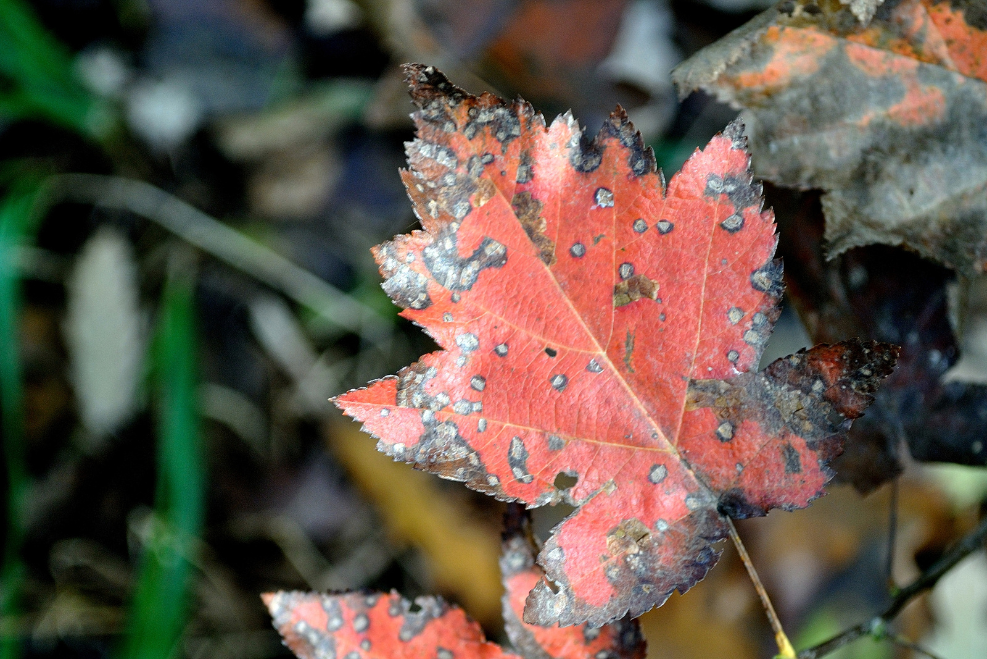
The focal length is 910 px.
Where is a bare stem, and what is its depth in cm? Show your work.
Pixel: (892, 535)
Edges: (891, 591), (896, 476)
Span in pixels = √((896 − 891)² + (591 − 476)²) = 115 px
True span ≈ 1.6 cm
Depth = focal length × true span / span in pixels = 910 × 1.6 / 115 = 12.7 cm
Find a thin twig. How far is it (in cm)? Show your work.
Pixel: (221, 245)
Edges: (52, 177), (390, 328)
Span in pixels = √((390 − 52)² + (328 − 177)²) = 370 px
True span ≈ 8.6 cm
Depth = focal length × true span / span in pixels = 910 × 8.6 / 370 = 21.2 cm
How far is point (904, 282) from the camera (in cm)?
12.2
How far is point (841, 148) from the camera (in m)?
0.114
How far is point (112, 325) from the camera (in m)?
0.206
